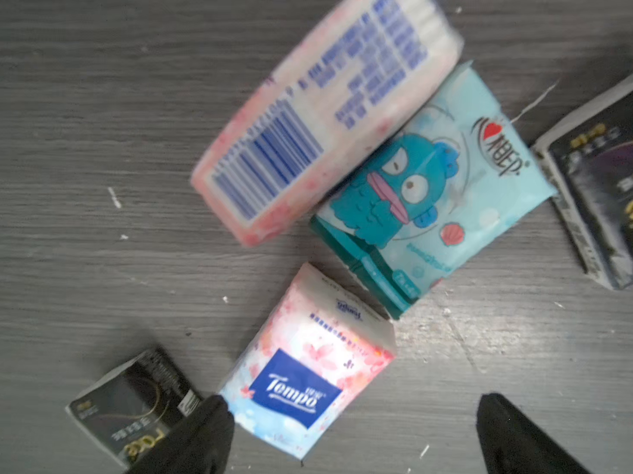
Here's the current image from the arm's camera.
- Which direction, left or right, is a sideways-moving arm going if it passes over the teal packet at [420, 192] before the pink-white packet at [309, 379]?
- Left.
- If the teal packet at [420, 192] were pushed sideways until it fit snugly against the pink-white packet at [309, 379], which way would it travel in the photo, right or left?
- Left.
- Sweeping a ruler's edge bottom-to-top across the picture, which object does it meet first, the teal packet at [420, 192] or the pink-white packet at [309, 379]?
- The pink-white packet.
